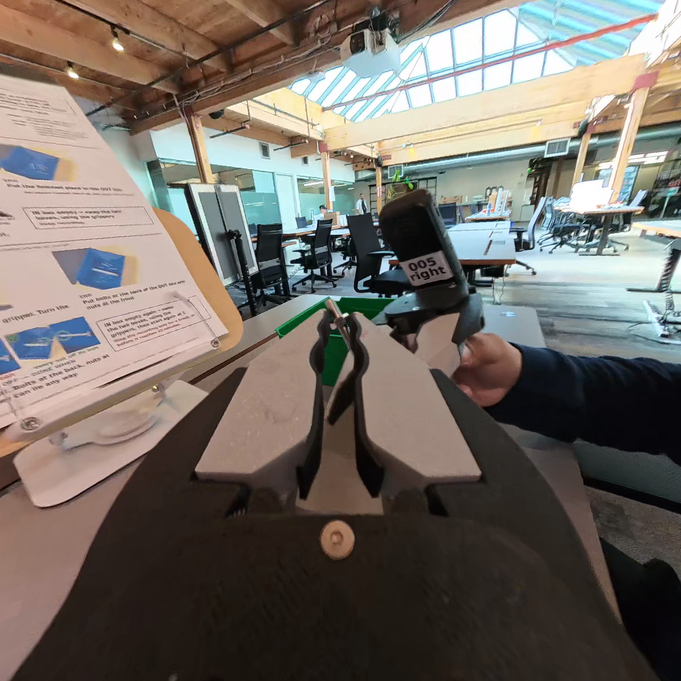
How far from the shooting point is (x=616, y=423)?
11.82 inches

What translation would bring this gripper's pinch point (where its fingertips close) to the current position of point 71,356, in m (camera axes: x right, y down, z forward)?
(-0.280, 0.032, 0.145)

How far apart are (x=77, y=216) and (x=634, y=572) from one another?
2.618 ft

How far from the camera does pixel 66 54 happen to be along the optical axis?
3620 mm

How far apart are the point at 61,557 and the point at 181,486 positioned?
34.3 cm

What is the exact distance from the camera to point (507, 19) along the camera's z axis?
4.324 m

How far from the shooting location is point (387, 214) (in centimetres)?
22.7

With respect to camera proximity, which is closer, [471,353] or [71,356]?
[471,353]

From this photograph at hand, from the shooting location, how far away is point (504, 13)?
424.7cm

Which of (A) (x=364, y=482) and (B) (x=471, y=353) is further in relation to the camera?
(A) (x=364, y=482)

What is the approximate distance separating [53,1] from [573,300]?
6535mm

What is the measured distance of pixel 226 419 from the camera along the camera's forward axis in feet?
0.251

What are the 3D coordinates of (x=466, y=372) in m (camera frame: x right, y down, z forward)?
(0.116, 0.030, 0.264)

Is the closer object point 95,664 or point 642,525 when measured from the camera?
point 95,664

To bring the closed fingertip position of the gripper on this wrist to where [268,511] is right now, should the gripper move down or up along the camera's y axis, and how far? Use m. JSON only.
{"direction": "down", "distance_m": 0.049}

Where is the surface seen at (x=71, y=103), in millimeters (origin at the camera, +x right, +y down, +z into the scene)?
(-389, -343, 413)

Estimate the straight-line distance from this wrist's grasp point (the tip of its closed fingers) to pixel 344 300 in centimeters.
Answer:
49.1

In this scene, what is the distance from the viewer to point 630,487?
1.159ft

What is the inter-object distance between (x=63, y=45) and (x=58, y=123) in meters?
5.609

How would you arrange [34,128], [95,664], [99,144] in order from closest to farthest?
[95,664]
[34,128]
[99,144]

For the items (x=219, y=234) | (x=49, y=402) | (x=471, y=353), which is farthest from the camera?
(x=219, y=234)

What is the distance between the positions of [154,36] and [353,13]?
7.988 feet

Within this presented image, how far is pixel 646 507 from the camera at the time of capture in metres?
1.006

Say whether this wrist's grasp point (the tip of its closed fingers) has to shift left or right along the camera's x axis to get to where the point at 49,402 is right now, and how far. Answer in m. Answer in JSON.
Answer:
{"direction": "left", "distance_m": 0.276}

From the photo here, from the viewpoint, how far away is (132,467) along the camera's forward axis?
357 millimetres

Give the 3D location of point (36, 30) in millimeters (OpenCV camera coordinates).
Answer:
(-3591, -3653, 3369)

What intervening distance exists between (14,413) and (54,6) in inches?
222.19
